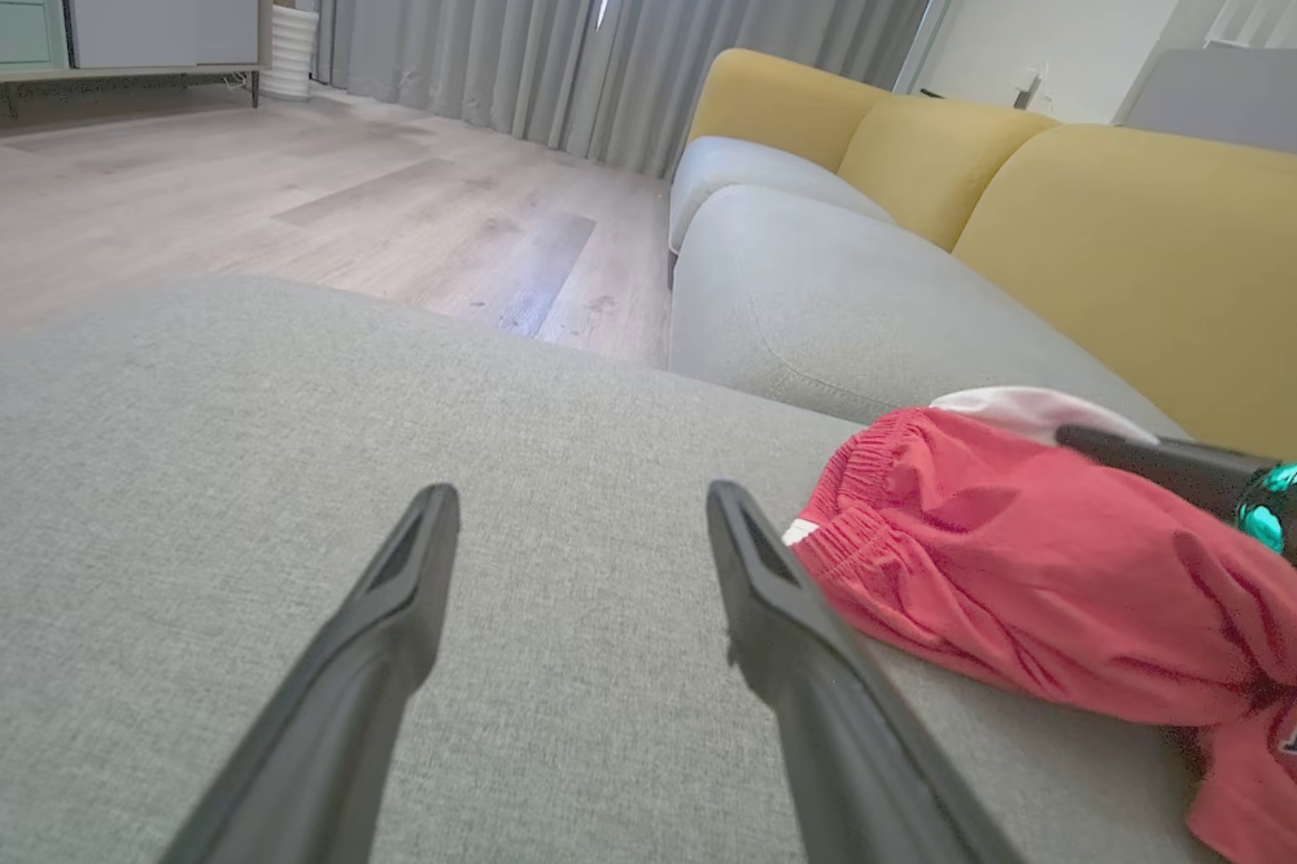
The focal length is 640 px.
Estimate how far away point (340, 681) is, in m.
0.067
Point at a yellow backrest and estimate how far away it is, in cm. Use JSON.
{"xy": [1169, 240], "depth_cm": 87.0}
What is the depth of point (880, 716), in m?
0.064
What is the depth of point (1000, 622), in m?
0.207
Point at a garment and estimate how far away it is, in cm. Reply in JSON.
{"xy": [1001, 555], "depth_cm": 20.7}
